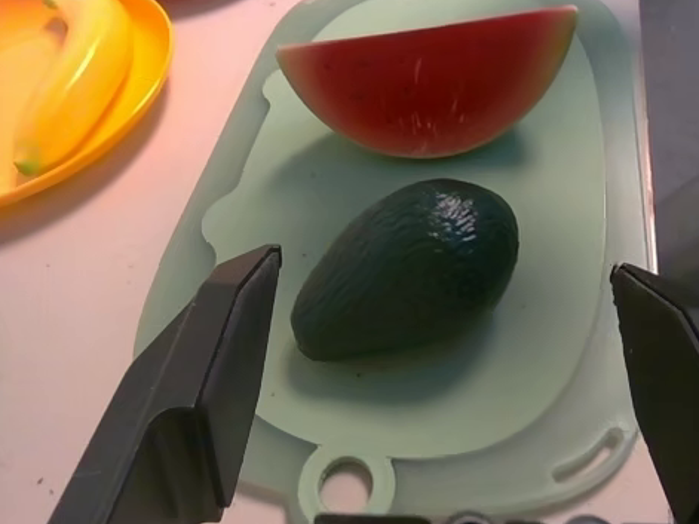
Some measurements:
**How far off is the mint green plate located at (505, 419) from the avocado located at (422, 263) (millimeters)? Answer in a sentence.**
The direct distance between the avocado located at (422, 263) and the mint green plate located at (505, 419) works out to 66 millimeters.

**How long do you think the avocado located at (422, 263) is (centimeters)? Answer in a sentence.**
End to end, the avocado located at (422, 263) spans about 8.3 centimeters.

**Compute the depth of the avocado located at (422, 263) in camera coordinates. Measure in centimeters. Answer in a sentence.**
Seen from the camera, the avocado located at (422, 263) lies at a depth of 19.2 centimeters.

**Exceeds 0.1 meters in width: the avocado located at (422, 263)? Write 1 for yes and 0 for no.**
0

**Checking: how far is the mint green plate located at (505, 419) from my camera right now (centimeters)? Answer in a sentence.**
The estimated depth of the mint green plate located at (505, 419) from the camera is 20.8 centimeters.

